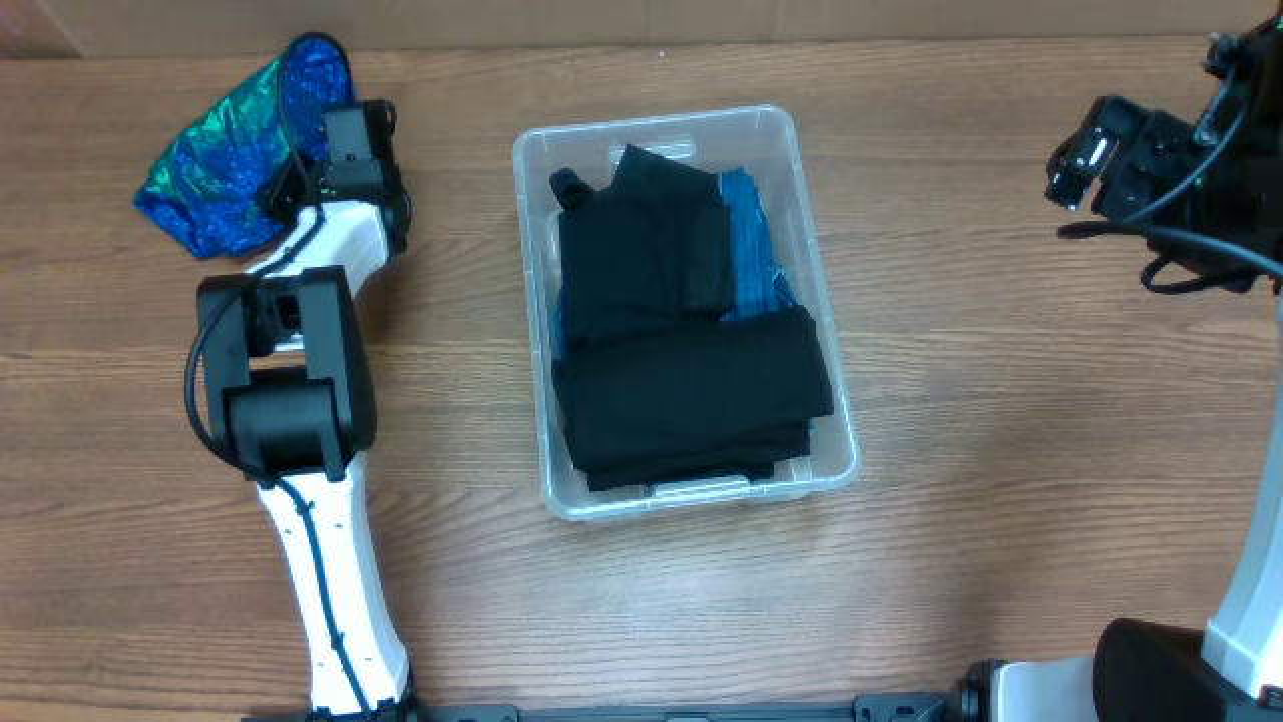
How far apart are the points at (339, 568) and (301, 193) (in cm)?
43.5
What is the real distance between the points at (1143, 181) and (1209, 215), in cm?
6.0
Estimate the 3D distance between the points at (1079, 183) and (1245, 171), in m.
0.108
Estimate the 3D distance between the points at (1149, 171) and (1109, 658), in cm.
27.6
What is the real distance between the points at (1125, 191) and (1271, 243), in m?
0.127
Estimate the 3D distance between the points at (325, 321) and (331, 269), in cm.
3.6
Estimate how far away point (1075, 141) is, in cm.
55.3
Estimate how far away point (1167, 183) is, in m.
0.518
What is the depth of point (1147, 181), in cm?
53.3
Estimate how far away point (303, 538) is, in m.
0.622
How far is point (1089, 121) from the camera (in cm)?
54.6
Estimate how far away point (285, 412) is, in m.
0.590
